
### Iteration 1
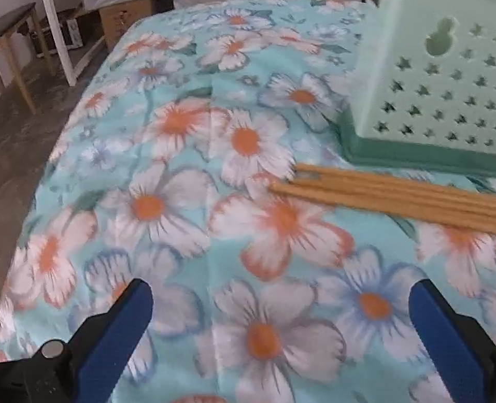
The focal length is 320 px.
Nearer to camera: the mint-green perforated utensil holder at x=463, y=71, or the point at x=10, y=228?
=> Closer: the mint-green perforated utensil holder at x=463, y=71
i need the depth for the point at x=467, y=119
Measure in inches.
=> Somewhere near 6.7 inches.
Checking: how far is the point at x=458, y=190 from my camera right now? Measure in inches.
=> Depth: 7.4 inches.
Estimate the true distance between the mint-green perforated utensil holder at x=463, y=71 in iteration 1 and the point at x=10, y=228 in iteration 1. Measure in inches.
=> My estimate is 41.7 inches.
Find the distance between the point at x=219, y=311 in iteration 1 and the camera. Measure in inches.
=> Looks like 5.6 inches.

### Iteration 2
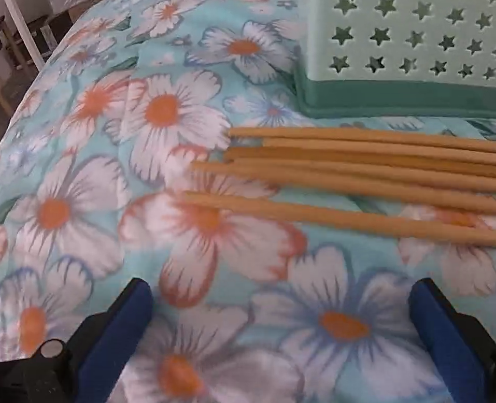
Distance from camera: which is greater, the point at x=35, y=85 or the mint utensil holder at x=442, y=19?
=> Looks like the point at x=35, y=85.
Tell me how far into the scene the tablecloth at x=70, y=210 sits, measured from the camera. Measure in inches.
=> It's about 5.0 inches away.
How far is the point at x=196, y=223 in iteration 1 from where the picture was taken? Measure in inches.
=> That's 6.6 inches.
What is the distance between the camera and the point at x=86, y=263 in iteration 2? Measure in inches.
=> Approximately 4.6 inches.
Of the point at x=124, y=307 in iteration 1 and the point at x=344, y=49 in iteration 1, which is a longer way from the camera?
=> The point at x=344, y=49 in iteration 1, by depth.
